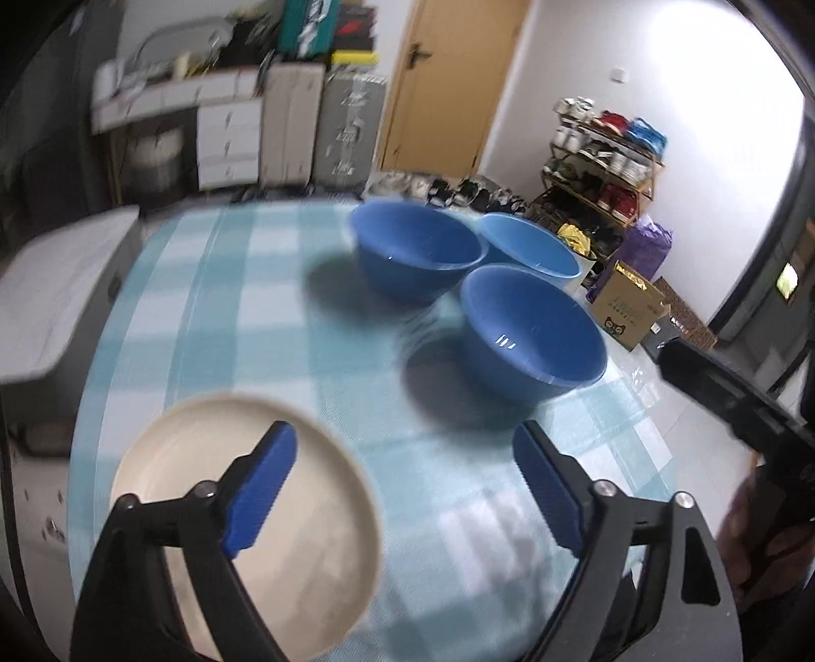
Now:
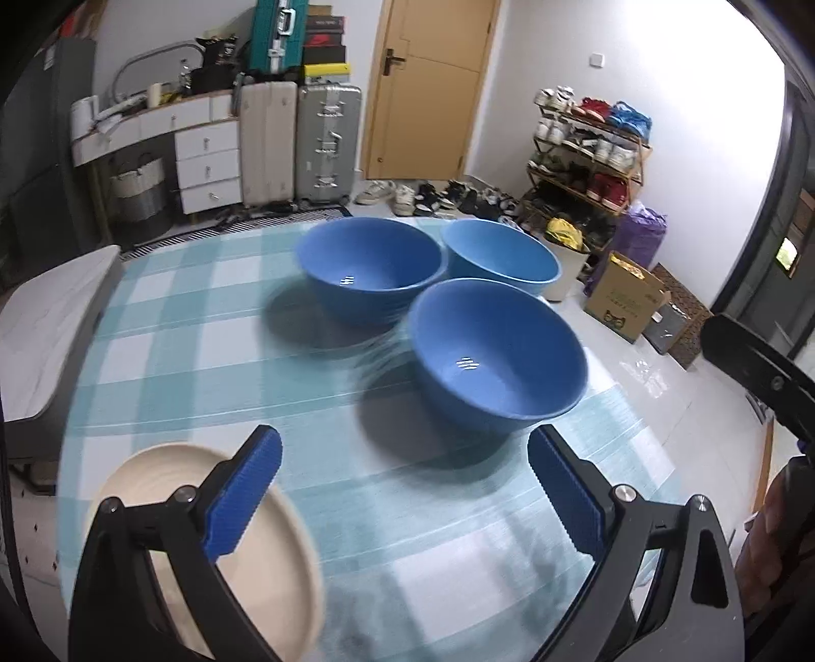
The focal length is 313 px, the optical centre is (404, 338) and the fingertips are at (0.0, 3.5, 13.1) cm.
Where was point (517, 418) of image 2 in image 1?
[558, 385]
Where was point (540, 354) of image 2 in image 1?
[565, 340]
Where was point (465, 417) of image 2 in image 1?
[507, 385]
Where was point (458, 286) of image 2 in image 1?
[502, 271]
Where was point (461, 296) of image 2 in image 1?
[505, 279]
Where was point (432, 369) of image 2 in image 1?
[487, 338]
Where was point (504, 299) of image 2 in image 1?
[539, 287]
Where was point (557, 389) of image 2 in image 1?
[579, 370]
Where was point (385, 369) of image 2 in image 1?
[424, 342]
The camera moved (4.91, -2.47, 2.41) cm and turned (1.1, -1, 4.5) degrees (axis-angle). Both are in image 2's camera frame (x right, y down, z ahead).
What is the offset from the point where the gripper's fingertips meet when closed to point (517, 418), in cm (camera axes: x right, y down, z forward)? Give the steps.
Same point in image 1: (558, 385)
Lens distortion: too large to triangulate
Depth by eye ≈ 20.0 cm
Right of the camera ≈ 7.7 cm
Down from the camera ≈ 5.5 cm
Offset = (right, down, depth) − fingertips = (7.7, 5.5, 20.0) − (0.0, 3.5, 13.1) = (7.7, 2.0, 6.9) cm
Between the fingers? no
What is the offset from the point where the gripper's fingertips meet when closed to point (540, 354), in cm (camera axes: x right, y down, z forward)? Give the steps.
Same point in image 1: (565, 340)
Lens distortion: too large to triangulate
Depth by eye ≈ 30.8 cm
Right of the camera ≈ 14.3 cm
Down from the camera ≈ 1.7 cm
Offset = (right, down, depth) − fingertips = (14.3, 1.7, 30.8) − (0.0, 3.5, 13.1) = (14.3, -1.8, 17.7) cm
Between the fingers? no
